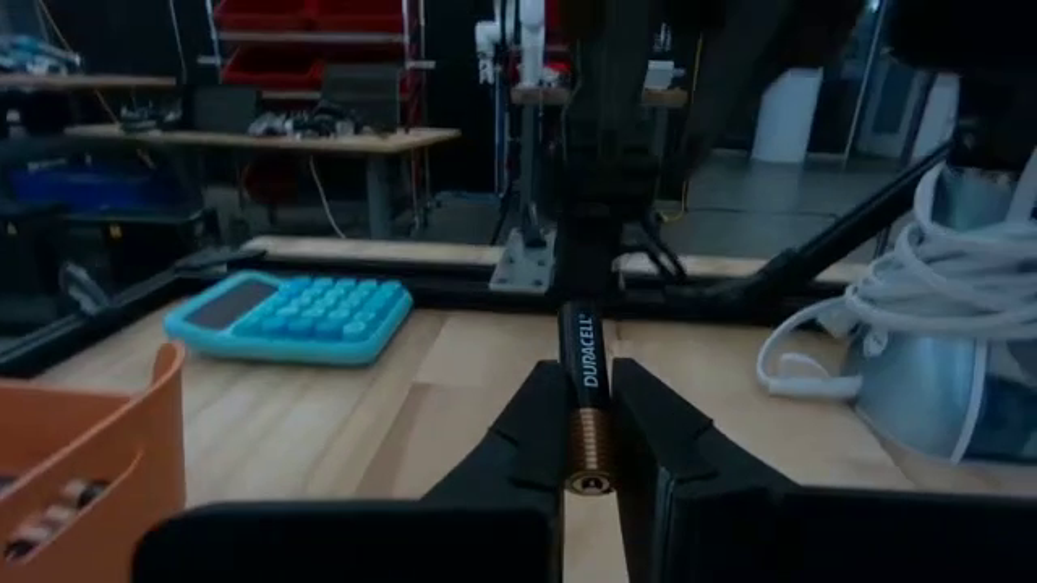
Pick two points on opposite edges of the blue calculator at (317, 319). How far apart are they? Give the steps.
Physical size ≈ 16.2 cm
Opposite edges: (173, 311), (401, 325)
Apparent size = sqrt((401 - 173)^2 + (325 - 311)^2) = 228 px
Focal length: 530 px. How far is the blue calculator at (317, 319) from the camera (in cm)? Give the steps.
Distance from the camera = focal length * physical size / apparent size = 530 * 16.2 / 228 = 37.7 cm
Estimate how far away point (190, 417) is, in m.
0.304
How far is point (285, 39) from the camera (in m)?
2.979
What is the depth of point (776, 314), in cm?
42.3
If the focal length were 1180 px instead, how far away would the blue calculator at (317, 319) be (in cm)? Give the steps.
Distance from the camera = focal length * physical size / apparent size = 1180 * 16.2 / 228 = 83.8 cm
